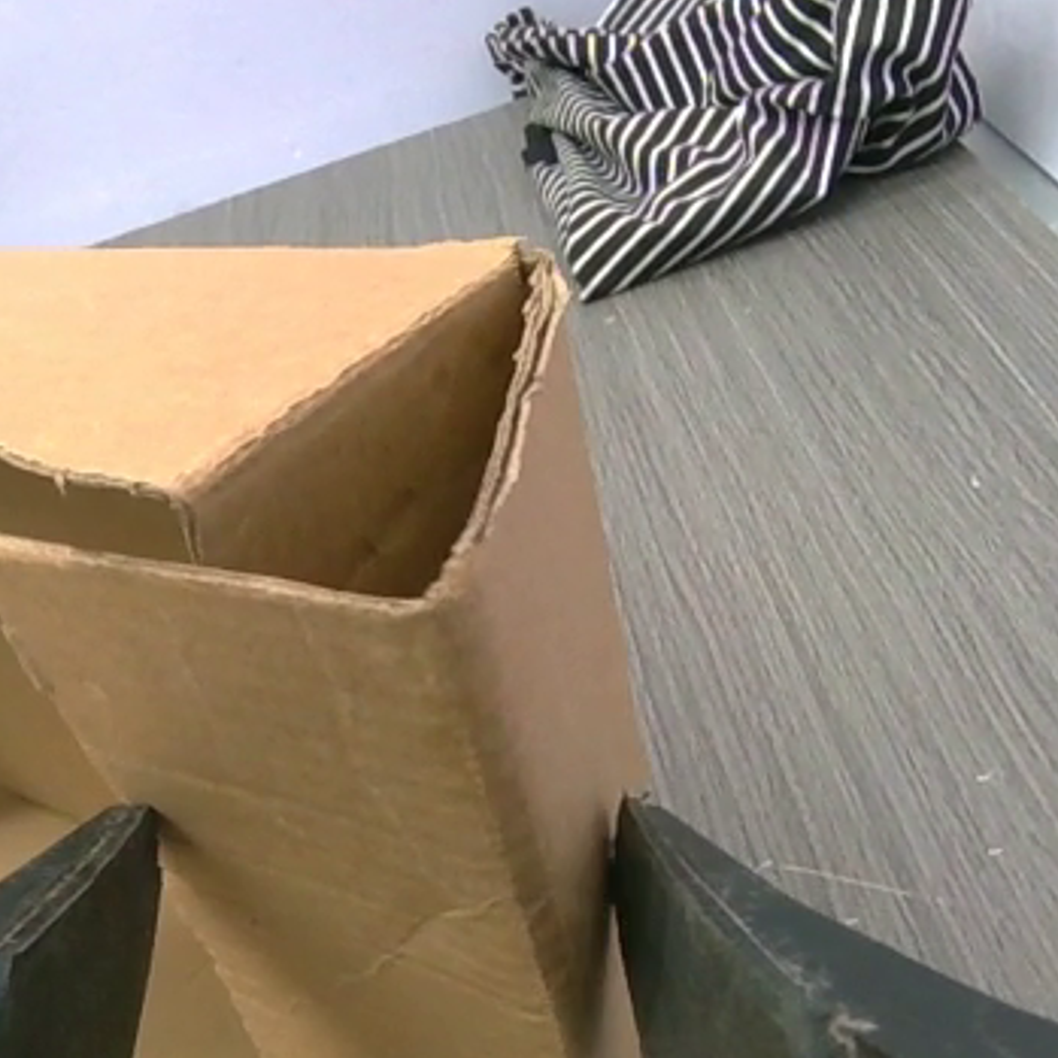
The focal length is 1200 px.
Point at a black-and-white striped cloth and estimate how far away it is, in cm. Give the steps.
Location: (695, 119)
Edge pixels: (530, 164), (966, 15)
Size in the image = sqrt((966 - 530)^2 + (164 - 15)^2) = 461 px
Real size: about 19.7 cm
Depth = focal length * real size / size in the image = 1200 * 19.7 / 461 = 51.3 cm
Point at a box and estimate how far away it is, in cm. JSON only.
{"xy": [344, 519], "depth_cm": 12.2}
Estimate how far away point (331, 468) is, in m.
0.12
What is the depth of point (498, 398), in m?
0.14
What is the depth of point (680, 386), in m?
0.42
